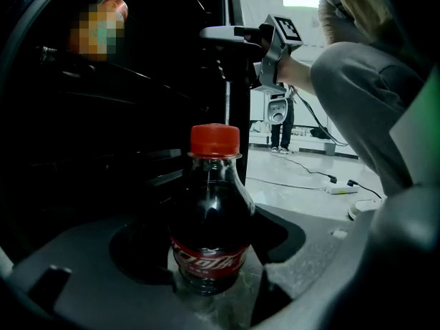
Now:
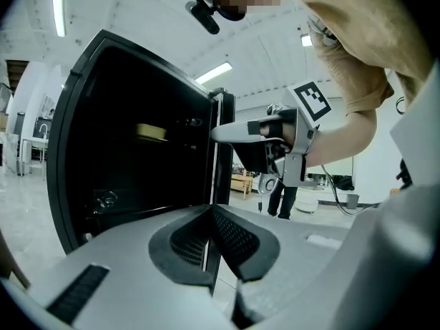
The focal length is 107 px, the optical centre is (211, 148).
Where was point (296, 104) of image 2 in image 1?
moved
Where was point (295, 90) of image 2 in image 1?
moved
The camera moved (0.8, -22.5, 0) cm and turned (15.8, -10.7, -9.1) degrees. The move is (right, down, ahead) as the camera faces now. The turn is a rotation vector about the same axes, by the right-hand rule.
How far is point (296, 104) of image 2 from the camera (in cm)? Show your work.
Match in image 1: it moved, so can't triangulate
Estimated depth ≈ 12.3 cm
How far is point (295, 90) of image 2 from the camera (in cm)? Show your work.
Match in image 1: it moved, so can't triangulate
Estimated depth ≈ 12.3 cm
